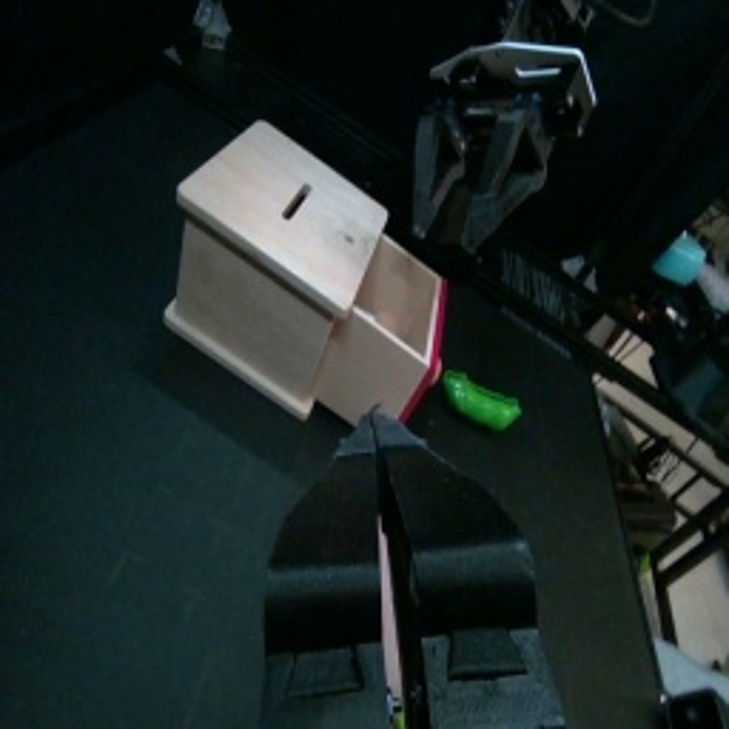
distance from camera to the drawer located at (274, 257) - 334 millimetres.
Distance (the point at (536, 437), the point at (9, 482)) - 503 millimetres.
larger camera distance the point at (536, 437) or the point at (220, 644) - The point at (536, 437).
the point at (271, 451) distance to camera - 367 millimetres.
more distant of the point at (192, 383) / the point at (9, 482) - The point at (192, 383).
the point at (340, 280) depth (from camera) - 352 millimetres.
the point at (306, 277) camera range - 337 millimetres.
